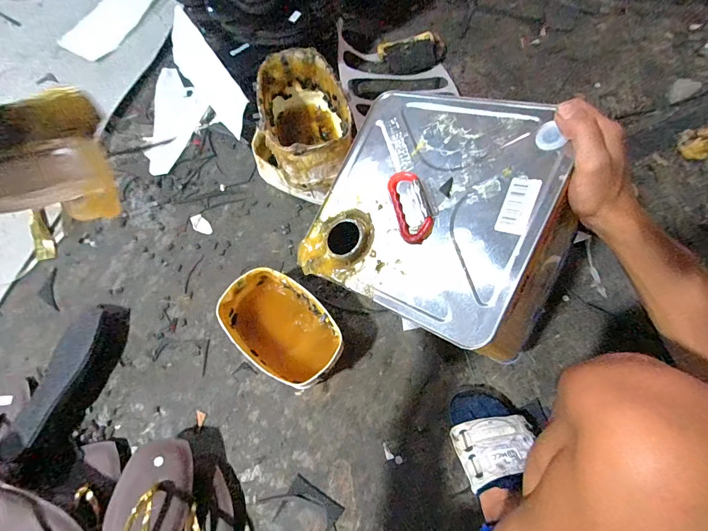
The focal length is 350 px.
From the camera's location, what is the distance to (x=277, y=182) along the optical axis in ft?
2.133

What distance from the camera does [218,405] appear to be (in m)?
0.572

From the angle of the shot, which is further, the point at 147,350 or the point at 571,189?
the point at 147,350

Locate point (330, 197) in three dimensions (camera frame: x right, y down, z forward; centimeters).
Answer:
(-2.7, -8.1, 42.1)

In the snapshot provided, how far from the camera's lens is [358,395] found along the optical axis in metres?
0.576

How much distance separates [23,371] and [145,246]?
0.268 m

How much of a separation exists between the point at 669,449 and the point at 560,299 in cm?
48.0

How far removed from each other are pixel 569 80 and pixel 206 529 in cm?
110.8

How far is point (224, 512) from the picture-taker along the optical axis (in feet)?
1.642

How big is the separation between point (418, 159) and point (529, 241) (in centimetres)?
14.7

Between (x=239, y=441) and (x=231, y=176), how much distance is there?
1.576 ft

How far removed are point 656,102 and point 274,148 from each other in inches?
32.23

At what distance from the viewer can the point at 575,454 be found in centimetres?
21.4

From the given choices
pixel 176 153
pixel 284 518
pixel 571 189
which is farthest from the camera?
pixel 176 153

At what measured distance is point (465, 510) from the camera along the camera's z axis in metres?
0.516

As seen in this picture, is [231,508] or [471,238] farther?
[231,508]

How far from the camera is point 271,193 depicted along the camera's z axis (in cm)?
69.6

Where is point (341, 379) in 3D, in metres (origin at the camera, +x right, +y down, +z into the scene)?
(-0.020, 0.188, 0.584)

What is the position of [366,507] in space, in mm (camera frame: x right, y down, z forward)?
(19, 356, 522)

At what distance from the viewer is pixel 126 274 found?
638 mm

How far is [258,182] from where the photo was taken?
2.294ft

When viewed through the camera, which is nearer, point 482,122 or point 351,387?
point 482,122

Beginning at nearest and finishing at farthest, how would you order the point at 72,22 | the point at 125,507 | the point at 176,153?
the point at 125,507, the point at 176,153, the point at 72,22
